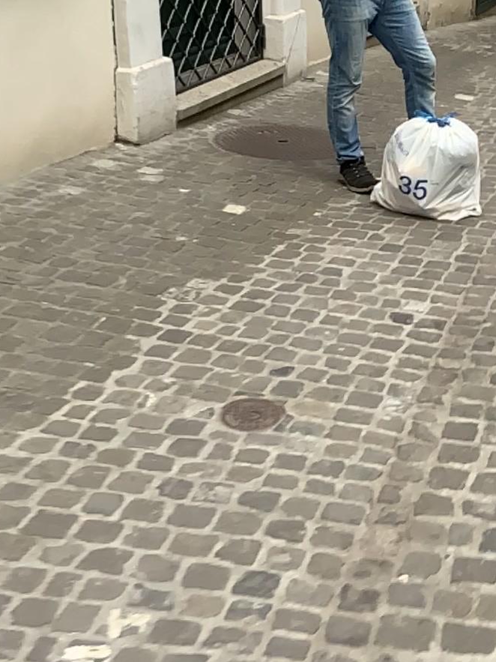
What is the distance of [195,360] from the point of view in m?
3.54

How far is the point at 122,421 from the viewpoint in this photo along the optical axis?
319cm

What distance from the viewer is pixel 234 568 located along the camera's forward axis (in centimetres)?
261

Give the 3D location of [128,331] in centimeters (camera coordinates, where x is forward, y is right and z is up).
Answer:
(372, -36, 0)

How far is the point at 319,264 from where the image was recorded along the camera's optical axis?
426 centimetres

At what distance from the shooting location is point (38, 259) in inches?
169

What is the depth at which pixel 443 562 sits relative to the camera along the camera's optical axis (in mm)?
2596

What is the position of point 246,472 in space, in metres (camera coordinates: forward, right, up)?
(2.96, 0.00, -0.34)

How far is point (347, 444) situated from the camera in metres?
3.07

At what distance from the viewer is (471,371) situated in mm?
3442

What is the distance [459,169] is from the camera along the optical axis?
4753mm
